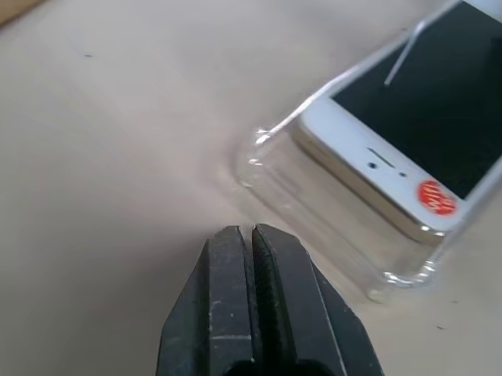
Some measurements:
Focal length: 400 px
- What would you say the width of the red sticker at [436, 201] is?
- 1.2 cm
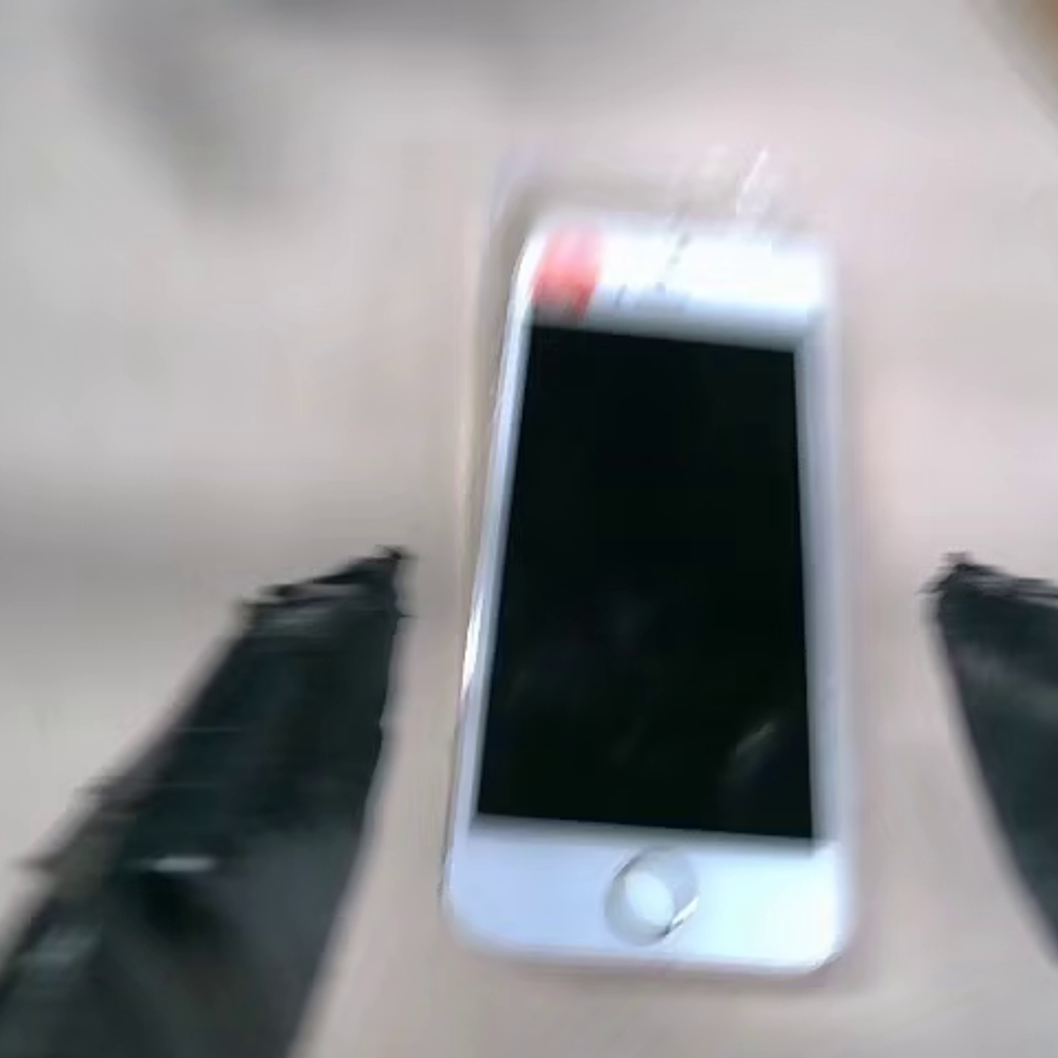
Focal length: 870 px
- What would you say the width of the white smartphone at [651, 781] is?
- 6.3 cm
